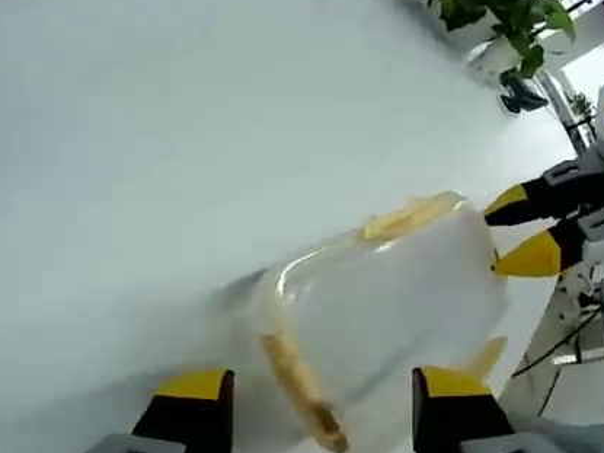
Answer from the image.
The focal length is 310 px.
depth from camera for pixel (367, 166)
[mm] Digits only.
262
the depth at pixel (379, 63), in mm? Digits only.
333
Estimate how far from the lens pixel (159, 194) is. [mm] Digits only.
176
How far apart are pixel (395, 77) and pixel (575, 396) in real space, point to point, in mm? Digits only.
2851
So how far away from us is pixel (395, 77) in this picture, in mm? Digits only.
337
